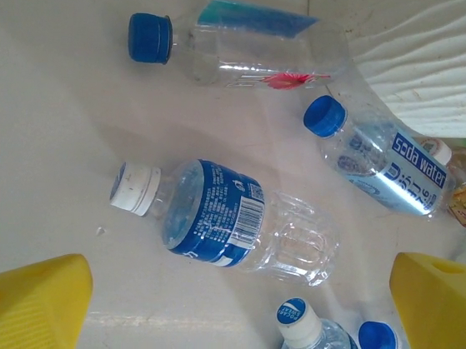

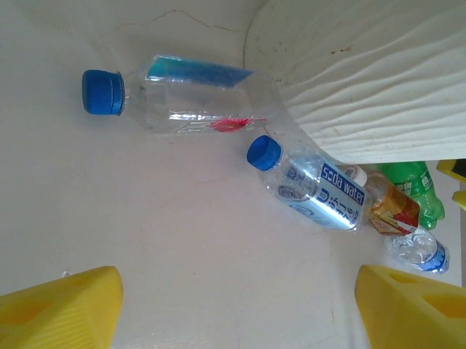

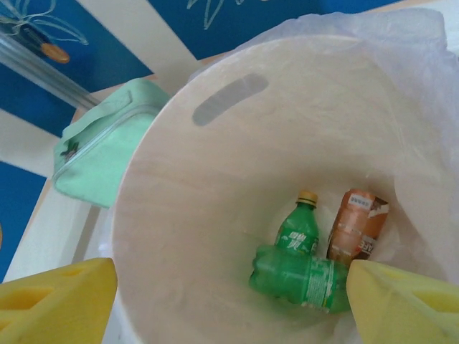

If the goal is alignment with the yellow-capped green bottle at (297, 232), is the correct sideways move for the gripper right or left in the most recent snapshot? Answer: right
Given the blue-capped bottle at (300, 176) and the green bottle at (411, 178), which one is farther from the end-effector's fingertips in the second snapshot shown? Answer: the green bottle
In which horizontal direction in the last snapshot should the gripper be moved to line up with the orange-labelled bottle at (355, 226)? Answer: right
